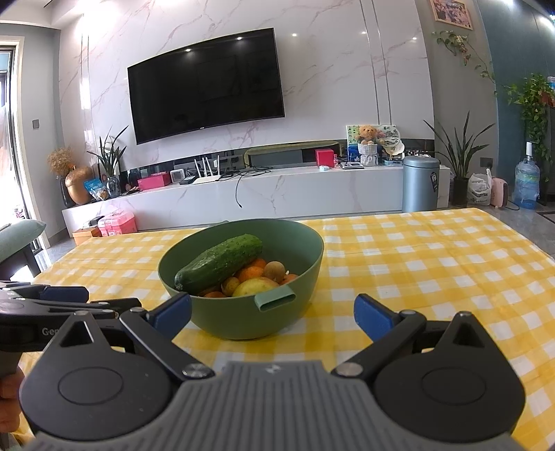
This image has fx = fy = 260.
### Depth estimate for the spot at (112,162), please. Give it in feet. Round it.
6

### For this image, determine the depth of the spot at (85,217). Give it in feet. Round it.
6

### Give the depth of the spot at (308,117) relative to the camera. Give it in feet. Round it.
6

### What distance is the spot at (220,36) from the camera at (feet)? Round it.
5

### I want to know how far the spot at (282,23) is from the camera. Give it in feet. Round it.
5

### Depth check: which is nearer the camera, the spot at (287,252) or the spot at (316,57)?
spot at (287,252)

